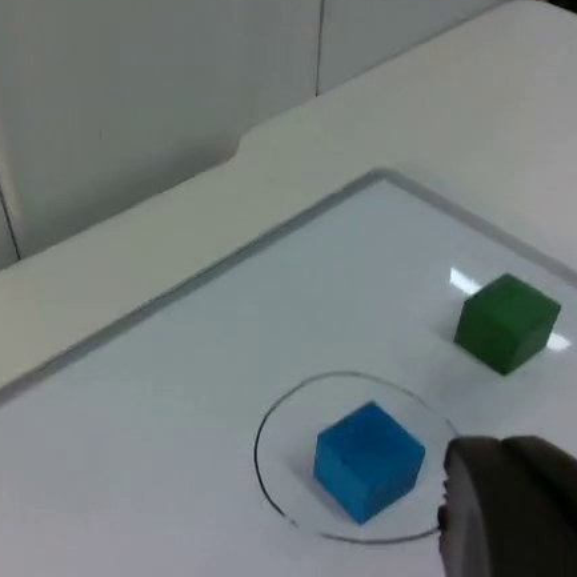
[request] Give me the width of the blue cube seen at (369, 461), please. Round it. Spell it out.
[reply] Seven centimetres
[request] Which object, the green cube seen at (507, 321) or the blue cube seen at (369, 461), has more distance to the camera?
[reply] The green cube
